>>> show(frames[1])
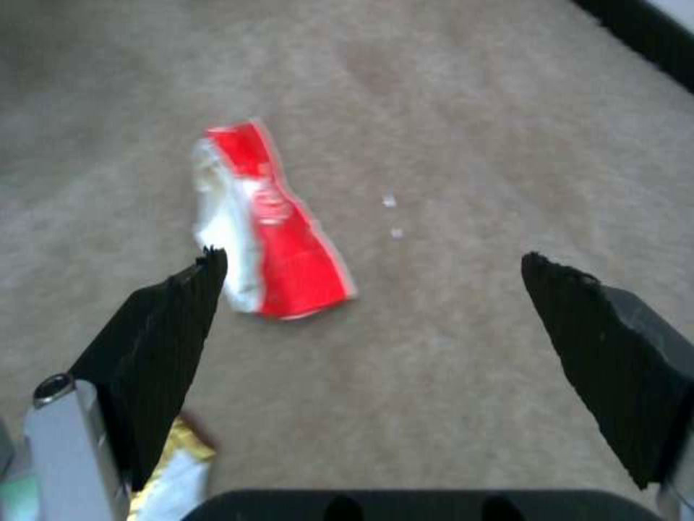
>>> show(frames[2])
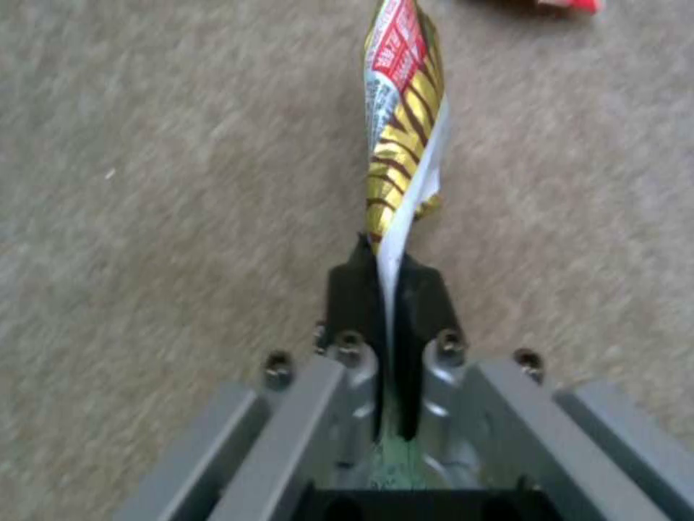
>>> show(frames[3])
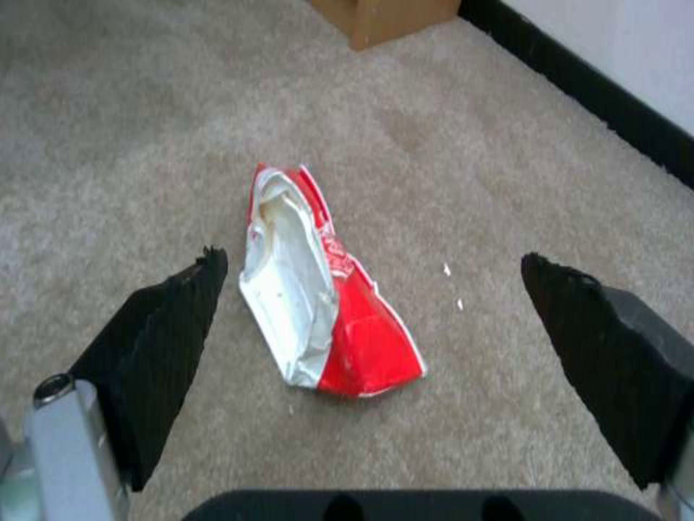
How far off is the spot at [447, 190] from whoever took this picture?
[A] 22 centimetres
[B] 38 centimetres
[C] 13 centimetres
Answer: B
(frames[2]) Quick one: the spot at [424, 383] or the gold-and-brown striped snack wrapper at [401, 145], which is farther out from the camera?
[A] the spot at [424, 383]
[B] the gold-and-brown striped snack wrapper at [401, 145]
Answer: B
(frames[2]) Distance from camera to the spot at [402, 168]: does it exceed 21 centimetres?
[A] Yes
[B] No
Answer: B
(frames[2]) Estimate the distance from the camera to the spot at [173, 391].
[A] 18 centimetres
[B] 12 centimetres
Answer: B
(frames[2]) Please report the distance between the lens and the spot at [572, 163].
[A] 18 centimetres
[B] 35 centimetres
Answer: A
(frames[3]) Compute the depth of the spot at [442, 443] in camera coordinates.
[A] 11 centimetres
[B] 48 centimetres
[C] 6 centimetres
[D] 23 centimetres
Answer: D
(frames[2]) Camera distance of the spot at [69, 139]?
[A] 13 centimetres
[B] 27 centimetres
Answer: A
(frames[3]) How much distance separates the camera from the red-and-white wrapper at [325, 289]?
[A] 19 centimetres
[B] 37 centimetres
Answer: A
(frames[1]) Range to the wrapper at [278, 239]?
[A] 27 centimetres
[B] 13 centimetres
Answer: A
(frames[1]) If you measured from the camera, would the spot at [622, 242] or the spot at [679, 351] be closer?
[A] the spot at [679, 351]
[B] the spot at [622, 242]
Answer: A
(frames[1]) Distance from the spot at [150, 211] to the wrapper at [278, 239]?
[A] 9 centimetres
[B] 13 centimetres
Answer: B
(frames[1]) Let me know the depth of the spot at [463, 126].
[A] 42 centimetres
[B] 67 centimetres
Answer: A
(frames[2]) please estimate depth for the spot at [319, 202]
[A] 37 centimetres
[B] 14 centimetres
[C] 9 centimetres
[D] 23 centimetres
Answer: B
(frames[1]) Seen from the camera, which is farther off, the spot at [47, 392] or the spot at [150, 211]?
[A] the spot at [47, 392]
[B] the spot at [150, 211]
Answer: B
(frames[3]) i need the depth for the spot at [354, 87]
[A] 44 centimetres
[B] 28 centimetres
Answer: A
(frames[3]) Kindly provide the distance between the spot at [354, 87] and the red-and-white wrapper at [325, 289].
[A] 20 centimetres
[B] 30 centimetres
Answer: B
